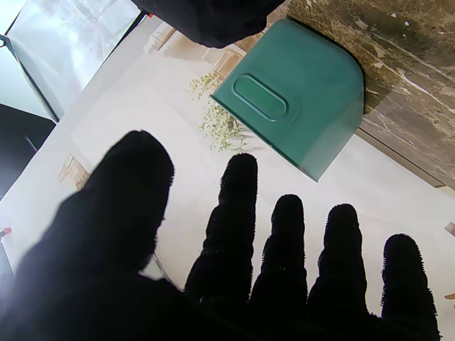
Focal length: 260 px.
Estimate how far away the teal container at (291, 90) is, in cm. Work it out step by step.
True span ≈ 14.3 cm
Opposite edges: (263, 140), (339, 47)
Apparent span = √((339 − 263)² + (140 − 47)²) = 120 px
Depth = focal length × true span ÷ apparent span = 260 × 14.3 ÷ 120 = 31.0 cm
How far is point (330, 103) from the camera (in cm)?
31.3
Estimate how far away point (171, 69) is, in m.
0.923
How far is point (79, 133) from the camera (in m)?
1.029
